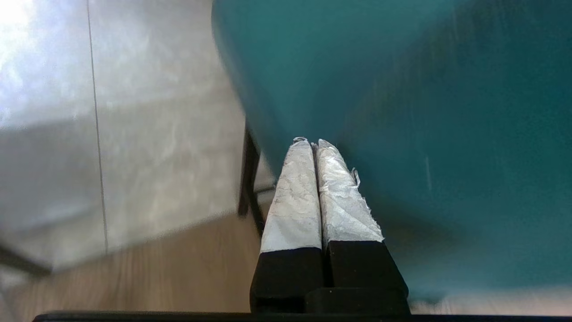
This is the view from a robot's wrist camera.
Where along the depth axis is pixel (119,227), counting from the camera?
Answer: 759 mm
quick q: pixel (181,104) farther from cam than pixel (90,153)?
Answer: yes
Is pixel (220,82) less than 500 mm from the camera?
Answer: no
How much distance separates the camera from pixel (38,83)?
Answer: 1042 mm
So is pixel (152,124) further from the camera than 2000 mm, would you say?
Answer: no
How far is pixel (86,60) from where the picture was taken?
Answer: 1142 mm
